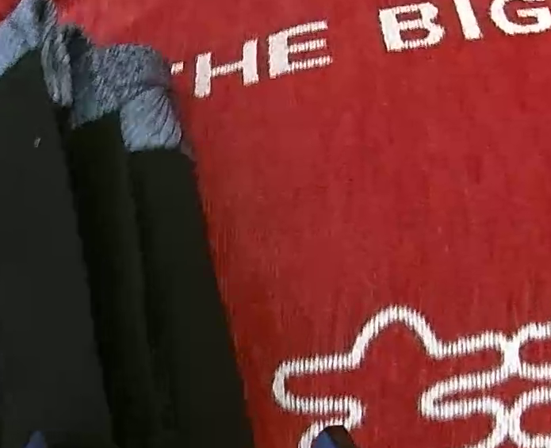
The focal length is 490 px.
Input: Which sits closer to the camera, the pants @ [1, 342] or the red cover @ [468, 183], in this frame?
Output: Looks like the pants.
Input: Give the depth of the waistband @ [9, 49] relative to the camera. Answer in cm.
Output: About 14.3 cm.
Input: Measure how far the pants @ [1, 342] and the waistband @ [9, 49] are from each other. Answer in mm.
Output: About 99 mm apart.
